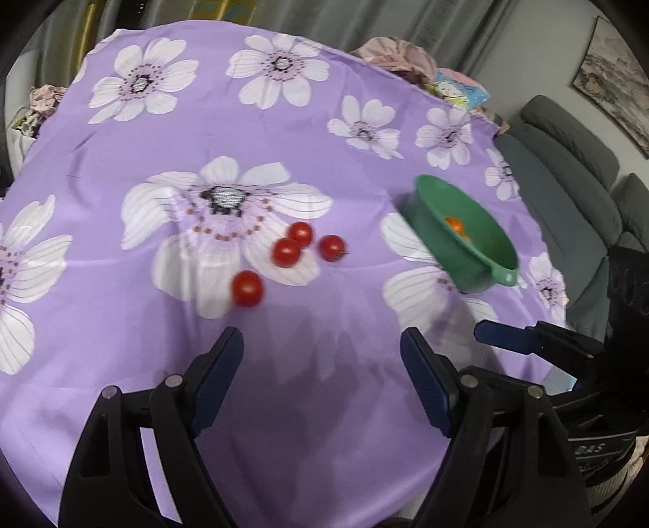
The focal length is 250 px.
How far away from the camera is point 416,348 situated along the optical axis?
96mm

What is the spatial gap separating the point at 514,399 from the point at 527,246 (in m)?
0.796

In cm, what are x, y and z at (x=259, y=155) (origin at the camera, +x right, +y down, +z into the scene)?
(-10.3, -17.1, 35.0)

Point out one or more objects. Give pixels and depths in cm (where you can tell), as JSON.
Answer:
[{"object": "purple flowered tablecloth", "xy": [324, 134], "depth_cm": 51.6}, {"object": "green bowl", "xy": [429, 219], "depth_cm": 28.0}, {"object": "grey sofa", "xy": [567, 182]}]

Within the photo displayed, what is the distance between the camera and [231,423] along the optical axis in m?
0.130

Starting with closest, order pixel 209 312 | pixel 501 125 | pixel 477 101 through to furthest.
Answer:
1. pixel 209 312
2. pixel 477 101
3. pixel 501 125

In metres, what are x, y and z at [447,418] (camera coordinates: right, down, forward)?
(0.039, 0.049, 0.062)

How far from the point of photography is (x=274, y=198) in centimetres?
25.4

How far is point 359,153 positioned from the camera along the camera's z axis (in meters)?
0.496

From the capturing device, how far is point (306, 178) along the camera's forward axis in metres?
0.342

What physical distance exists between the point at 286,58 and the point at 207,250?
1.745 feet

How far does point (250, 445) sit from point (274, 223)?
208mm

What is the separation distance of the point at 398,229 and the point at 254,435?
272 millimetres

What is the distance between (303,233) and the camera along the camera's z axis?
0.825 feet

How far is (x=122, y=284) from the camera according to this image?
0.153 metres

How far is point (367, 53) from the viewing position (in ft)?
1.675

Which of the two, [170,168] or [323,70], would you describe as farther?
[323,70]

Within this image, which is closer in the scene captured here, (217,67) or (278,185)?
(278,185)
